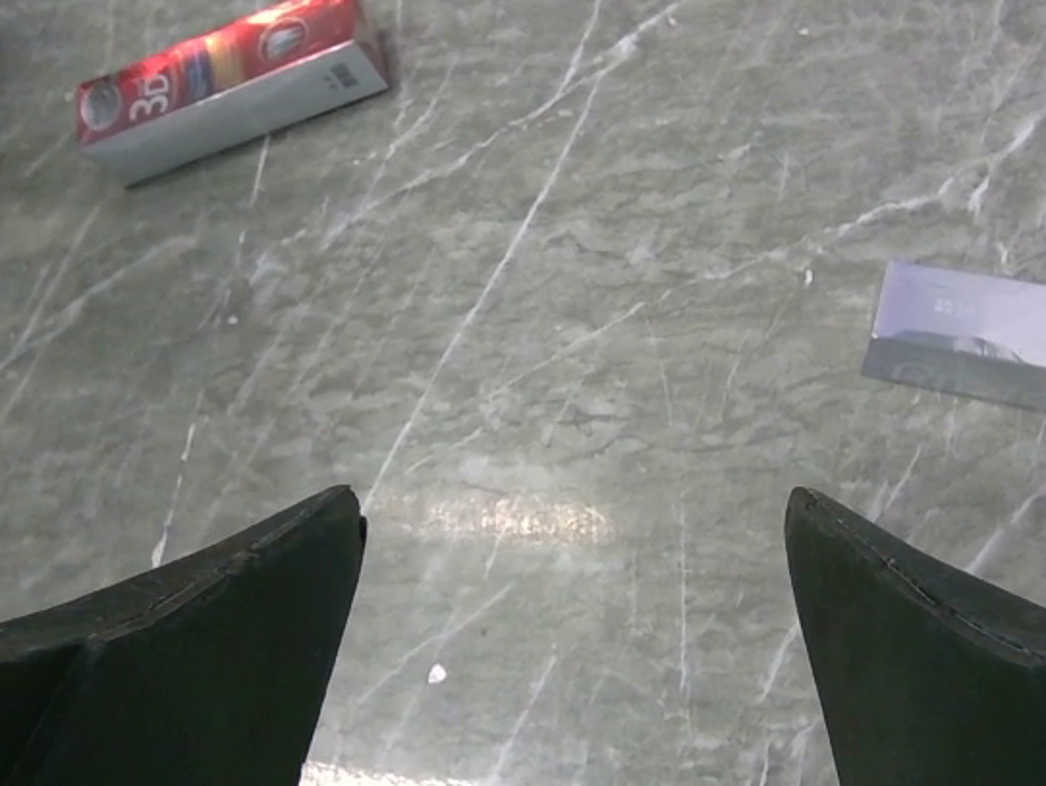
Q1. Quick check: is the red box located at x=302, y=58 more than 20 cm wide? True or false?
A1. false

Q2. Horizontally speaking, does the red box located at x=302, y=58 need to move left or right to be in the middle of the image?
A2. right

